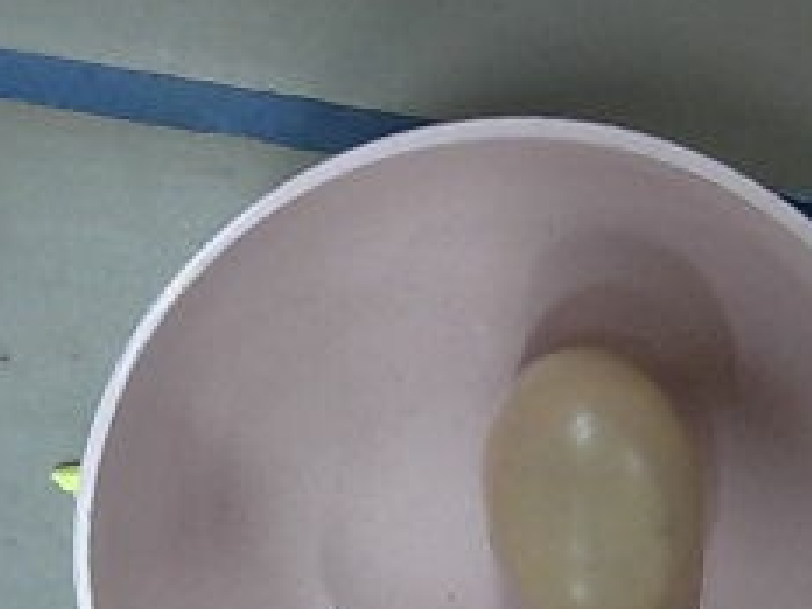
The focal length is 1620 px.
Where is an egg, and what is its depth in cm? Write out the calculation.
Location: (593, 470)
Opposite edges: (484, 498), (701, 498)
Size in the image = 701 − 484 = 217 px
Real size ≈ 4.1 cm
Distance = focal length × real size / size in the image = 1620 × 4.1 / 217 = 30.6 cm
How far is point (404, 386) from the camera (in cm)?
31.4
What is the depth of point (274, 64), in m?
0.311
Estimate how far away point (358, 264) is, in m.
0.289
